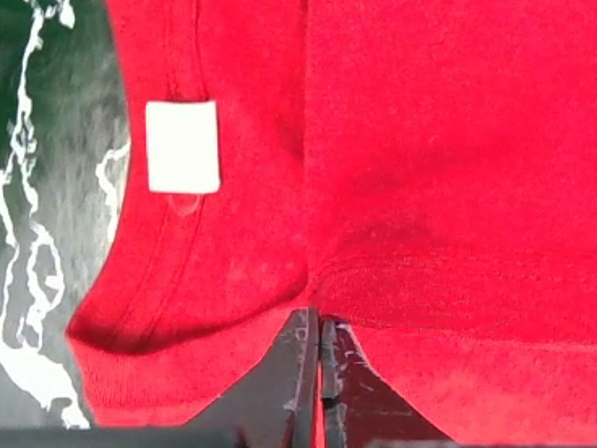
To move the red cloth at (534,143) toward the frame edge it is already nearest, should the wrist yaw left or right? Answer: left
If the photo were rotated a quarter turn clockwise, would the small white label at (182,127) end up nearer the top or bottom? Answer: top
